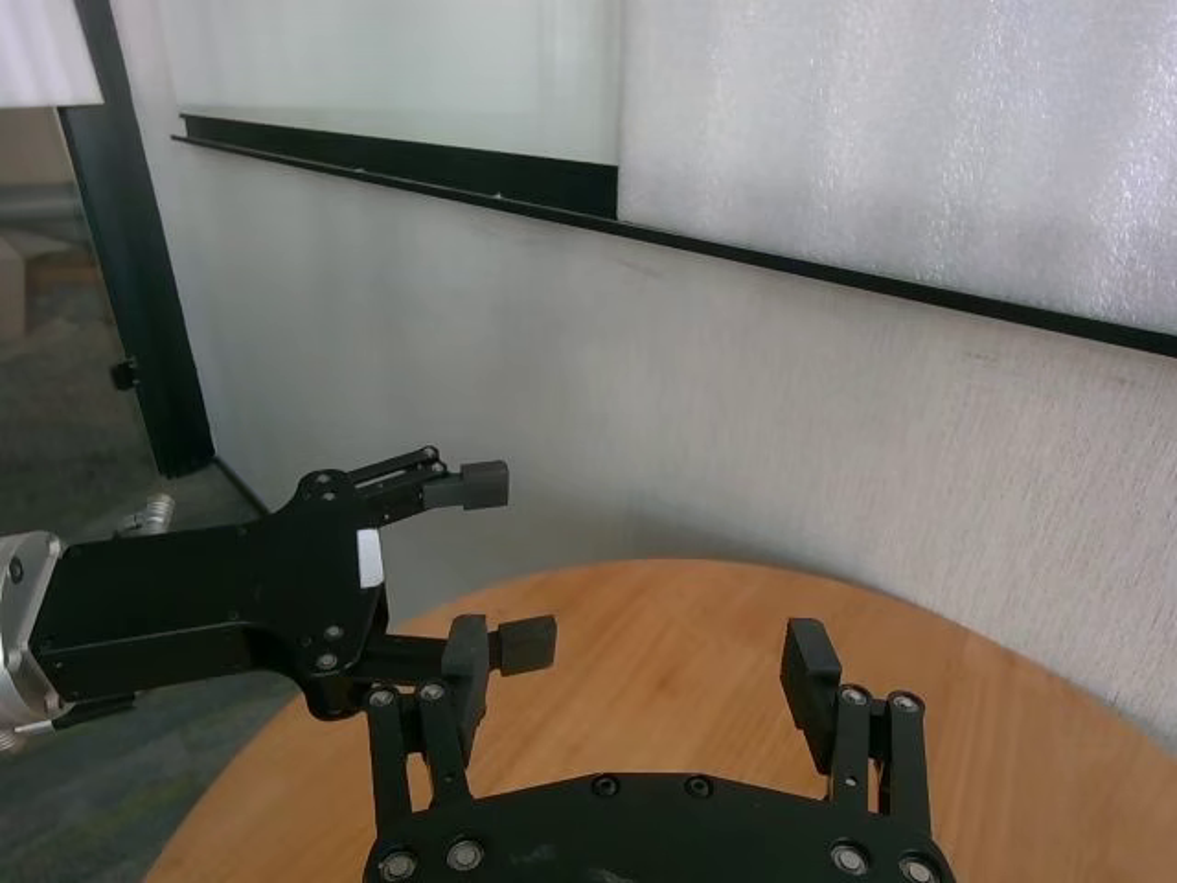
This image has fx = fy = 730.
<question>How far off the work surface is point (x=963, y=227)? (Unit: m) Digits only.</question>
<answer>0.289</answer>
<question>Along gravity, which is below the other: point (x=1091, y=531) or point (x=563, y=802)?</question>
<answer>point (x=1091, y=531)</answer>
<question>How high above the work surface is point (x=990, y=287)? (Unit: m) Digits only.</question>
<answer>0.256</answer>
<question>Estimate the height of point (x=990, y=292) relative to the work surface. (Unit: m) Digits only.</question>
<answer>0.254</answer>
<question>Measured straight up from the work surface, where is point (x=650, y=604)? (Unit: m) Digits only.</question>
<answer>0.000</answer>
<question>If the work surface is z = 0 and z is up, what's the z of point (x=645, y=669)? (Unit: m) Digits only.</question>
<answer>0.000</answer>
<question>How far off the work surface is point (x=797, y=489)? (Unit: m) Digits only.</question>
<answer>0.053</answer>
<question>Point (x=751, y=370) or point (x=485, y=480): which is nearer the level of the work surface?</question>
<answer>point (x=751, y=370)</answer>
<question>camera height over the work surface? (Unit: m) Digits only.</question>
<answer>0.364</answer>
